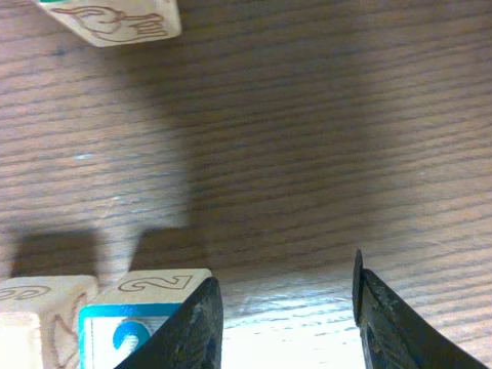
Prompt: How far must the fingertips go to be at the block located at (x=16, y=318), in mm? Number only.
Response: 68

